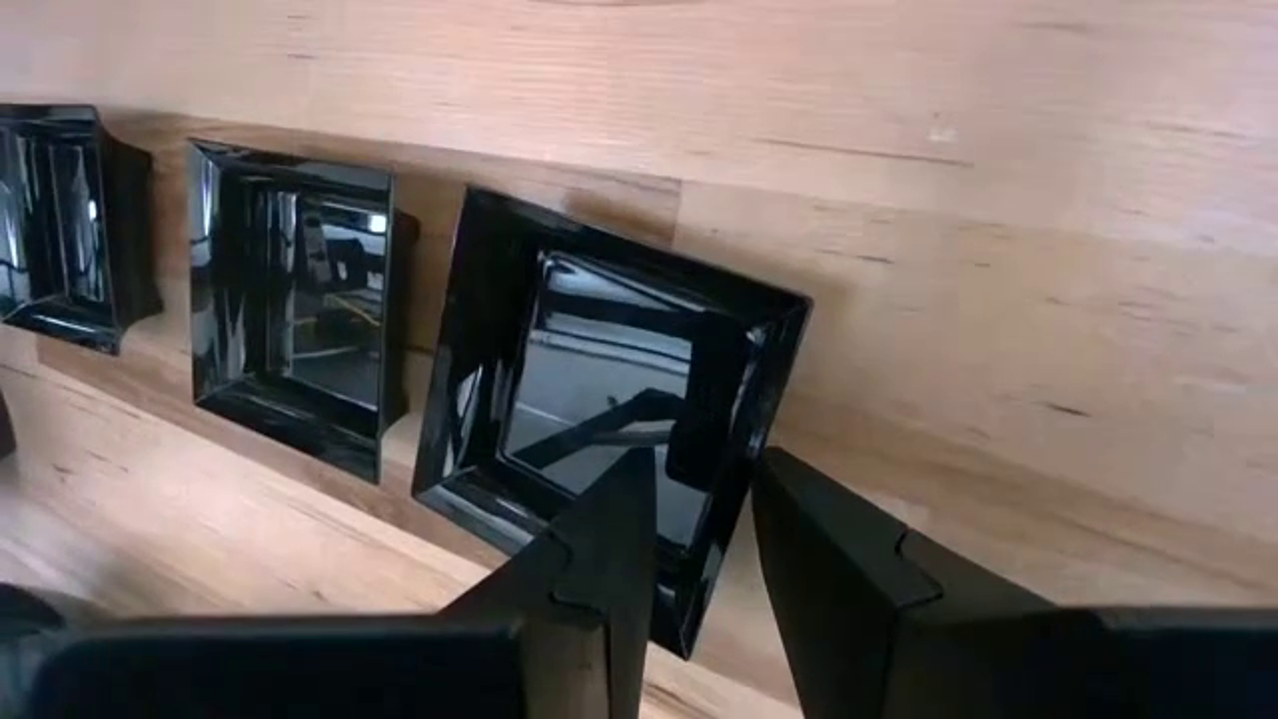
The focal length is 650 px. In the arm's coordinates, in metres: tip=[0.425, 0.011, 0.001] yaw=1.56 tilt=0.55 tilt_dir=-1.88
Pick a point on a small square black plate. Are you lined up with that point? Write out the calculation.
Small square black plate: at (76, 282)
Going straight down, the gripper lands at: (716, 473)
Offset right in the picture ≈ -0.198 m
Offset up in the picture ≈ 0.025 m
Picture right, in the arm's axes = (cos(yaw), sin(yaw)) = (cos(1.56), sin(1.56)) = (0.011, 1.000)
Picture up, in the arm's axes = (-sin(yaw), cos(yaw)) = (-1.000, 0.011)
Move = offset right × picture right + offset up × picture up = -0.198 × (0.011, 1.000) + 0.025 × (-1.000, 0.011) = (-0.027, -0.198) m
Goal = tip + move = (0.425, 0.011) + (-0.027, -0.198) = (0.398, -0.187) m
Length of the move = √((-0.027)² + (-0.198)²) = 0.200 m
Lined up (within 0.02 m)? 0.200 ≥ 0.02, so no
